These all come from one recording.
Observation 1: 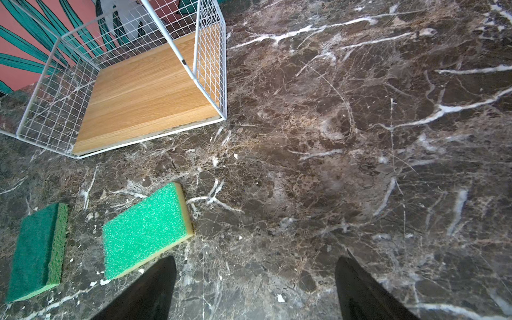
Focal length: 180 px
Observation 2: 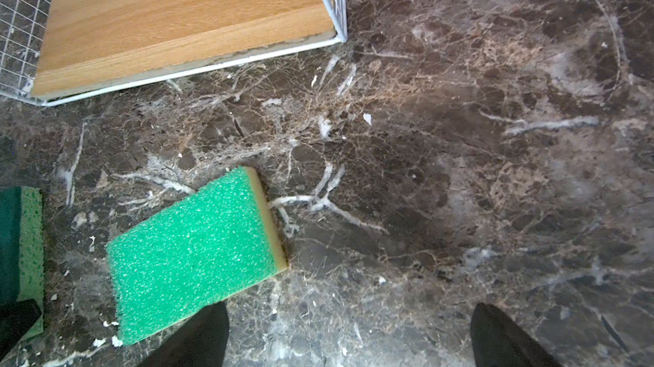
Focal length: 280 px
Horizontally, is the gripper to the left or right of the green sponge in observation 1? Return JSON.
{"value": "right"}
